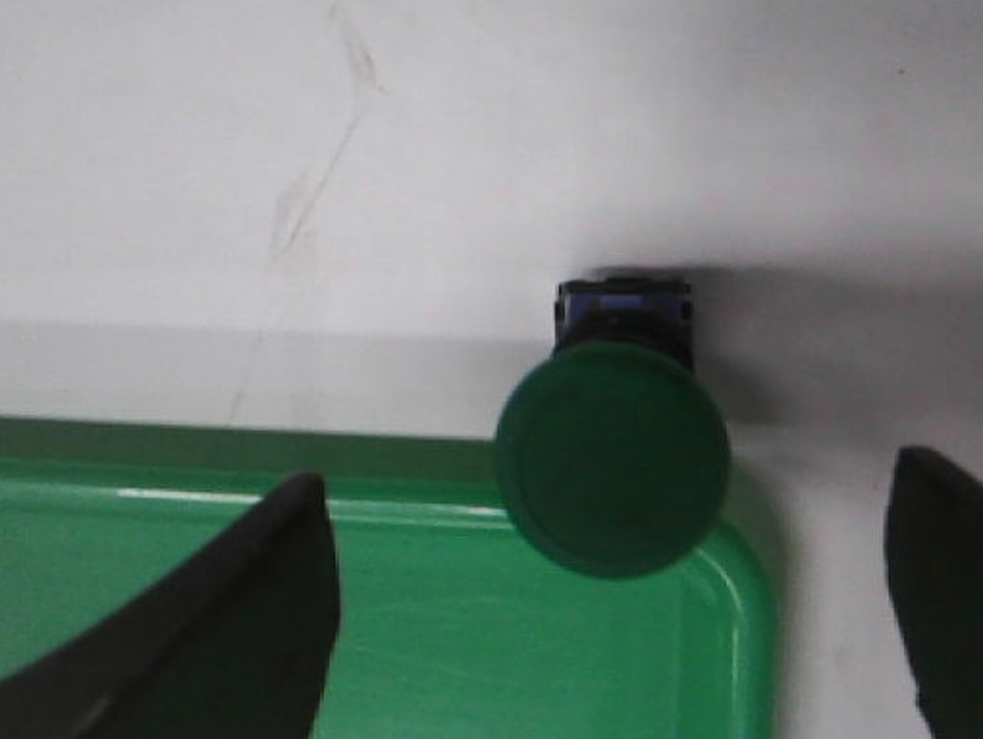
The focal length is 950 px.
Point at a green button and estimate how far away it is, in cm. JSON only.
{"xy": [613, 456], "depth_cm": 15.5}
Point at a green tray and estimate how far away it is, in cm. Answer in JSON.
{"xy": [484, 653], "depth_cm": 24.4}
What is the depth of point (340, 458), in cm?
23.4
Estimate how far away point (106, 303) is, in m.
0.235
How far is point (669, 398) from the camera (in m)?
0.154
